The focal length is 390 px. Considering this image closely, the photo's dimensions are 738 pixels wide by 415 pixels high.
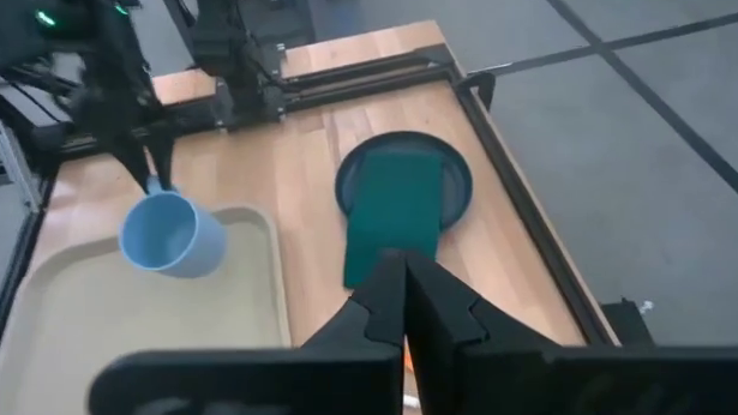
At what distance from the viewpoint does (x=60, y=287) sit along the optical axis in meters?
0.54

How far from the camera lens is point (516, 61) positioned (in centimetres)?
201.9

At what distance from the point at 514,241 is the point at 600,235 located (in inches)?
44.87

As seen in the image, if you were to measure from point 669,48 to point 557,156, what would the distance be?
1.04 meters

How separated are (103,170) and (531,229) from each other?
69.8cm

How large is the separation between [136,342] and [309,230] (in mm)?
262

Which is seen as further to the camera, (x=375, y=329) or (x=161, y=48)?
(x=161, y=48)

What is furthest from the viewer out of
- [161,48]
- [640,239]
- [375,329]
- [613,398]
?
[161,48]

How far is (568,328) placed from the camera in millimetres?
459

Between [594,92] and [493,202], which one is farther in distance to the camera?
[594,92]

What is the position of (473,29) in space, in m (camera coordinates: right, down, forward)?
(0.600, -1.026, 2.196)

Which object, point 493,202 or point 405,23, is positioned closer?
point 493,202

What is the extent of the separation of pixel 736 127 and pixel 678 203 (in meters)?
0.56

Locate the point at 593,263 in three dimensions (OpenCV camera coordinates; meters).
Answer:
(0.810, 0.201, 1.387)

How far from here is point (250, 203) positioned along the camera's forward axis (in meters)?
0.60

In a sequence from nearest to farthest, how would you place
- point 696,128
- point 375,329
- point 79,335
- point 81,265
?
point 375,329 < point 79,335 < point 81,265 < point 696,128

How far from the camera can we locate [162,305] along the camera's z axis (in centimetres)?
51.7

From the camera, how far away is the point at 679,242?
1409 mm

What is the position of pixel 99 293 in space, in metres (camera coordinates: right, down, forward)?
(-0.375, 0.119, 0.533)

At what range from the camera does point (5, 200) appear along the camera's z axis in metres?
0.67

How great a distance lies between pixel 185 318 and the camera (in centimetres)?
50.4

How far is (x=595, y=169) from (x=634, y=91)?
1.889 ft

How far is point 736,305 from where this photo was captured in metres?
1.28
